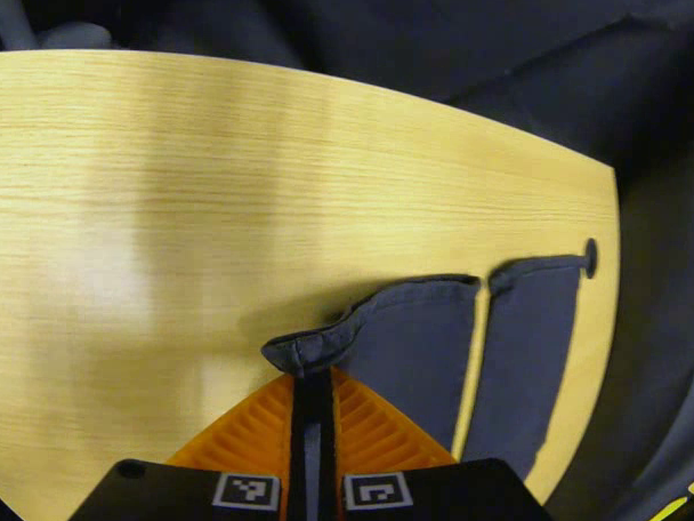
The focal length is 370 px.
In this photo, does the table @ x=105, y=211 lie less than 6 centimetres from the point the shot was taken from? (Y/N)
N.
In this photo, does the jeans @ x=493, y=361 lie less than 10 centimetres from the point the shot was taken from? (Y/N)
N.
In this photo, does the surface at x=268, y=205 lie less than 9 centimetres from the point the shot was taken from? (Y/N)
N.
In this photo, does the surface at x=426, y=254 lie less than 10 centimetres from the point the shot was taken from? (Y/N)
N.
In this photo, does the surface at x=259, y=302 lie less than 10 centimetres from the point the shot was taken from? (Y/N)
N.
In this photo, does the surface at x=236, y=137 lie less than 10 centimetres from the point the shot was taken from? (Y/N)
N.
